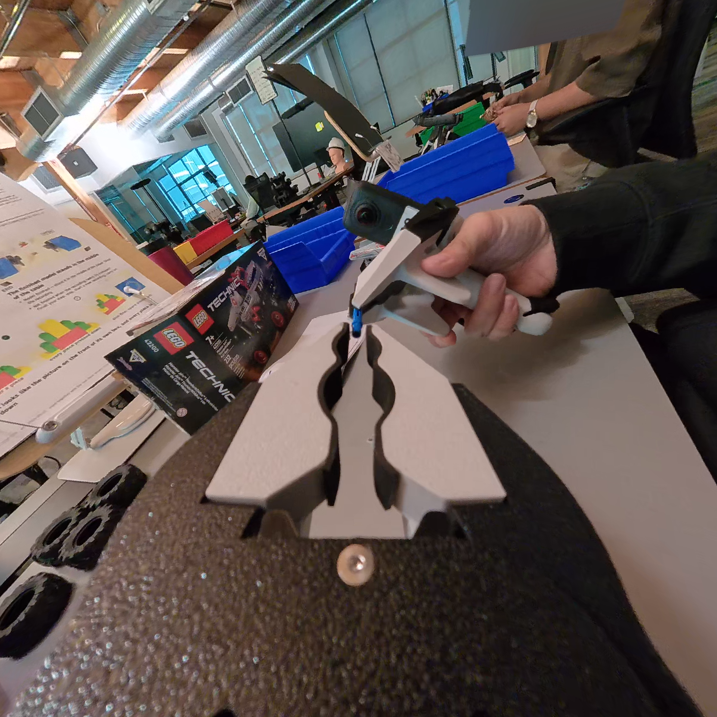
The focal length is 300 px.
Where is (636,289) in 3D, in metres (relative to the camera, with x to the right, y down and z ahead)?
(0.229, -0.057, 0.248)

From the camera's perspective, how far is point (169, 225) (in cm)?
220.8

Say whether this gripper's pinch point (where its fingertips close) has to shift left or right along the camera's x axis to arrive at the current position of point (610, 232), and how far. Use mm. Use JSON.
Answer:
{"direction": "right", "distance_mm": 183}

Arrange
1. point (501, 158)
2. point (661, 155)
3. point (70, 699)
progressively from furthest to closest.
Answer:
point (661, 155)
point (501, 158)
point (70, 699)

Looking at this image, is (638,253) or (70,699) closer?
(70,699)

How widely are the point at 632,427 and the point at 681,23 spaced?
1165 millimetres

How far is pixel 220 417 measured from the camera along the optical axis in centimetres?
8.3

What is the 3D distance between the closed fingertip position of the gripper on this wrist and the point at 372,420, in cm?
15.5

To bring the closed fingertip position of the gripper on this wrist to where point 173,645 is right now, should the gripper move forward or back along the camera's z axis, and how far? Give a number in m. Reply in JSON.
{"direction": "back", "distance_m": 0.111}

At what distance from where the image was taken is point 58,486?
1.466 feet

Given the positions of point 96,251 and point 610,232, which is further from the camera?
point 96,251

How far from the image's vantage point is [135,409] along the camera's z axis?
537mm

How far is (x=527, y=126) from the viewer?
95.0 cm

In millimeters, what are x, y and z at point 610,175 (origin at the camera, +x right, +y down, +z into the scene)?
(194, -141, 231)

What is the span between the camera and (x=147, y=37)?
122.90 inches

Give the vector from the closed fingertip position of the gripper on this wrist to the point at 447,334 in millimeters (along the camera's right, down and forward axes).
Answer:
(60, -2, 52)

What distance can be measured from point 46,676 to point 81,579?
0.368m

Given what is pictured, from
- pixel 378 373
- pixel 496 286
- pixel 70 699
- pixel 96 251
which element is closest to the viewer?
pixel 70 699

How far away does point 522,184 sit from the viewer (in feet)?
2.017

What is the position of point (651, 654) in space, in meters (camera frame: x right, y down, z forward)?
(0.043, 0.043, 0.044)

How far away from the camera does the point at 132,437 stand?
0.462 metres

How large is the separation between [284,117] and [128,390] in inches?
185.15

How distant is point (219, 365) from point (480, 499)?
1.266ft

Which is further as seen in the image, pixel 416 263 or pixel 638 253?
pixel 638 253

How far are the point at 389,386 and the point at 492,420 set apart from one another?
0.103 ft

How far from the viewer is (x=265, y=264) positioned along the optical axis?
0.540 m

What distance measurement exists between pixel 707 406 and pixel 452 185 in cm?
63.7
